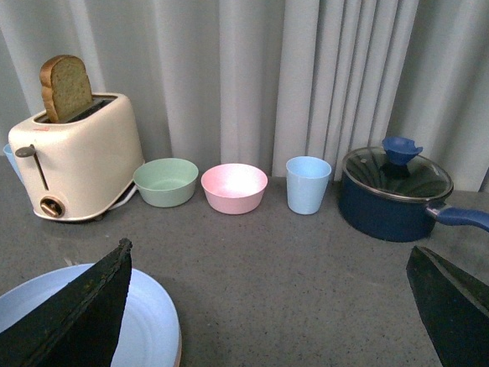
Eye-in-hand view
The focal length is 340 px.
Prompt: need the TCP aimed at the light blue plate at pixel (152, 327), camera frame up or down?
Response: down

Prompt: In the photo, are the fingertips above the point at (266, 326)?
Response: yes

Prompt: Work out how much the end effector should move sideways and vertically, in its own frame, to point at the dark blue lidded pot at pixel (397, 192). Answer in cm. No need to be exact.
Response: 22 right and 19 down

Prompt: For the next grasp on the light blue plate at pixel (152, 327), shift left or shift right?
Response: left

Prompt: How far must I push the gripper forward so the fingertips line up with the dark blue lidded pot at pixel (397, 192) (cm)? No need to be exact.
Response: 34

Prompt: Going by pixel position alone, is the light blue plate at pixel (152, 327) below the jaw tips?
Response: yes

